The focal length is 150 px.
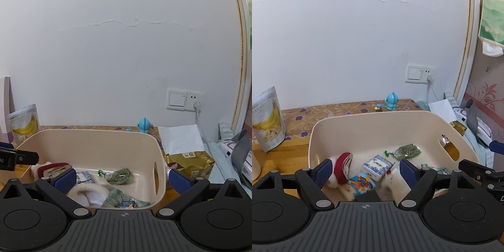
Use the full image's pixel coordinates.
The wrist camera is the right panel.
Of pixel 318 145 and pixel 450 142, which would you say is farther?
pixel 450 142

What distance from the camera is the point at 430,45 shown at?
56.3 cm

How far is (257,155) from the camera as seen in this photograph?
0.291 m

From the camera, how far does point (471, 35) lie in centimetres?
56.4

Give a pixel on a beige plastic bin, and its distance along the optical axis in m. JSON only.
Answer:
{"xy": [366, 126], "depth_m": 0.314}

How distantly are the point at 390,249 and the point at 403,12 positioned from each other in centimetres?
63.9

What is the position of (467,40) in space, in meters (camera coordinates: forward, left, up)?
(0.594, -0.521, 0.478)

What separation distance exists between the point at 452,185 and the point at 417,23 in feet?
2.071

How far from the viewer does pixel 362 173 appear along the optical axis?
0.288 m

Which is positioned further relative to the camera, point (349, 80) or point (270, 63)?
point (349, 80)

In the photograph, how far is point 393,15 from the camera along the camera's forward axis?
17.03 inches

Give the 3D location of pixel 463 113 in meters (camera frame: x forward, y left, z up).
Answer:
(0.577, -0.394, 0.055)

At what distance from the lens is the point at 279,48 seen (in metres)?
0.357

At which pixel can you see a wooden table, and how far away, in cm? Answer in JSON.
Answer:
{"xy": [276, 161], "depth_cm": 29.3}

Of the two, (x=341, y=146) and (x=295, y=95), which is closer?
(x=341, y=146)

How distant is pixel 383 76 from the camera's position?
58.0 centimetres

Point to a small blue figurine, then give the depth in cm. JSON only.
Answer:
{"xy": [391, 100], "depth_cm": 54.7}

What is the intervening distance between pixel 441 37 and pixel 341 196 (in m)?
0.743

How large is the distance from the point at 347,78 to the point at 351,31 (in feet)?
0.596

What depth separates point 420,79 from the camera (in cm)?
64.7

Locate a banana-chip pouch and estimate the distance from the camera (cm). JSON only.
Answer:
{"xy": [266, 120], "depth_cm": 28.9}
